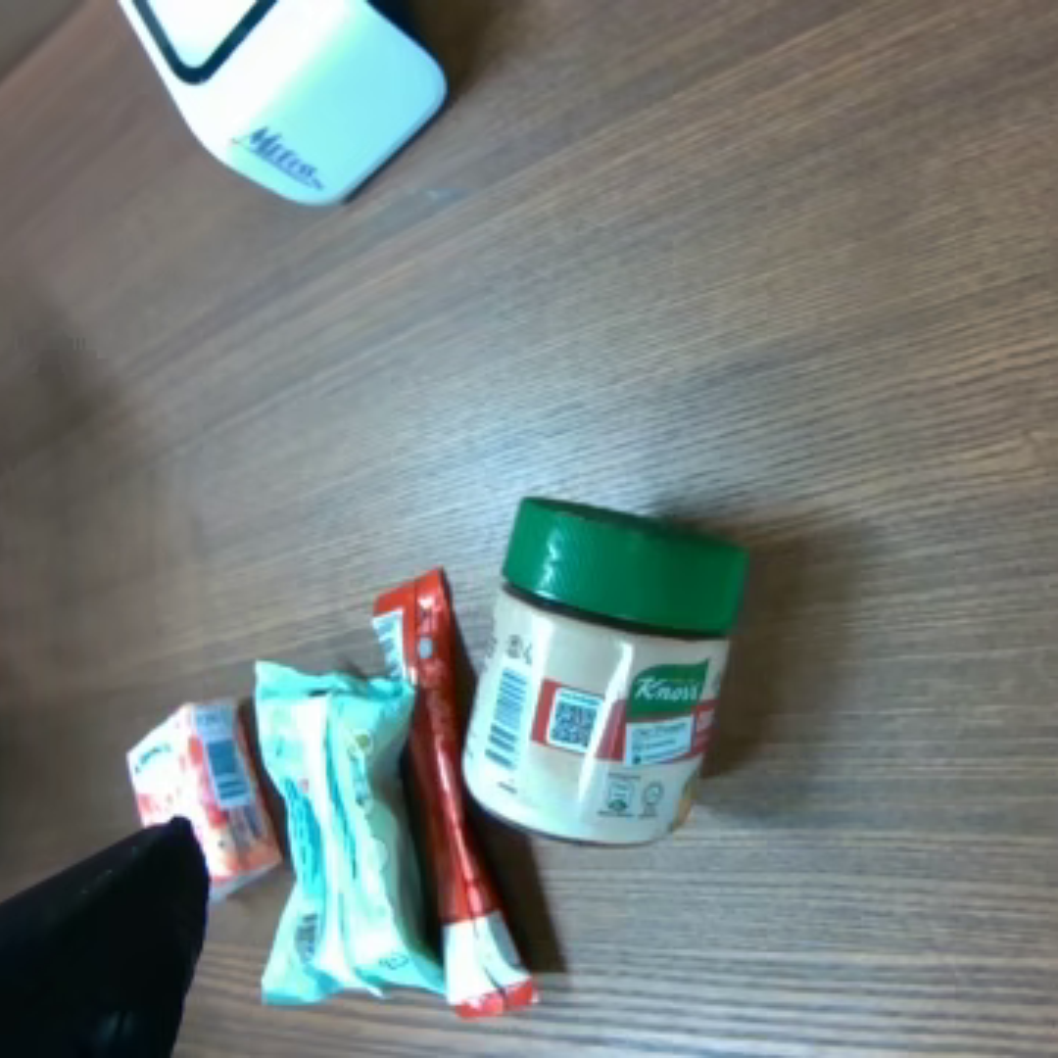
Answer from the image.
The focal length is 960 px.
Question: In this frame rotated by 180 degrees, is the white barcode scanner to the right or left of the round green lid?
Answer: right

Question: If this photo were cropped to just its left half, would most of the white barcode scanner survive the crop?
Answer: yes

